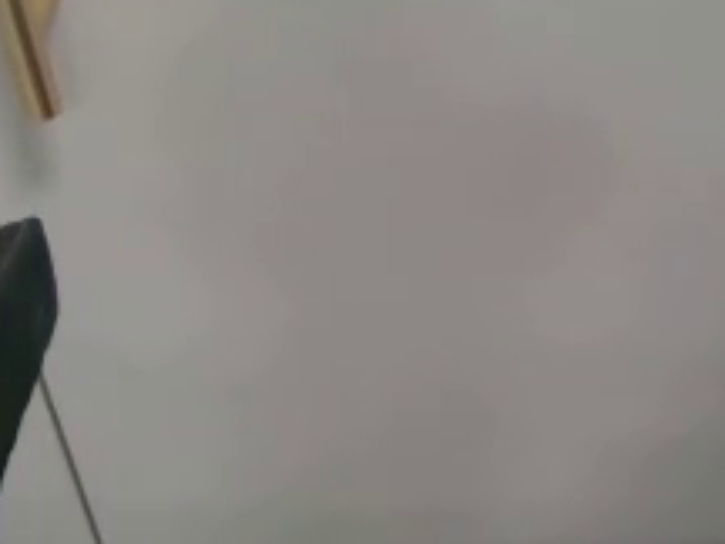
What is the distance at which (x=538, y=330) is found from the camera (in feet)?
1.299

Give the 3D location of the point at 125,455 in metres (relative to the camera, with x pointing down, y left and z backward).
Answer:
(0.076, 0.097, -0.449)

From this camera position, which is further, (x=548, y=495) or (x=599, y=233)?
(x=548, y=495)

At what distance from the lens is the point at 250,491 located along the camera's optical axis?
1.535 ft

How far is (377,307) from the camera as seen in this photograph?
388 mm

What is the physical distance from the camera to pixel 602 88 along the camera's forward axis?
323 millimetres

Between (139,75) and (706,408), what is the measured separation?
0.252 metres

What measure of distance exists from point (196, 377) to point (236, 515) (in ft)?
0.308

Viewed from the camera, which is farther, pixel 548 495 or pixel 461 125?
pixel 548 495

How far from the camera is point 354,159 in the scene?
1.123 ft

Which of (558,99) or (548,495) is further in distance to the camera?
(548,495)

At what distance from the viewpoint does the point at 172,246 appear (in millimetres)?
369

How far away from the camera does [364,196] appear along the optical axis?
35.3 centimetres

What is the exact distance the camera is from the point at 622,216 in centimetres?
35.7

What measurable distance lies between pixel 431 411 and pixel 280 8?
7.26 inches

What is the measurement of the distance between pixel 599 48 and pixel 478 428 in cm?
17.7

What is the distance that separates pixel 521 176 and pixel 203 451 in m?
0.185

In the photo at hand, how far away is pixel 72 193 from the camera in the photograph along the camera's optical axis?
0.353 m

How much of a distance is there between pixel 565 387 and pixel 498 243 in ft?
0.265

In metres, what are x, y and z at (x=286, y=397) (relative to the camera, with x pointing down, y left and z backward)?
(0.049, 0.028, -0.423)

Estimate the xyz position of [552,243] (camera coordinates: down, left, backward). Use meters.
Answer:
(-0.009, -0.064, -0.366)
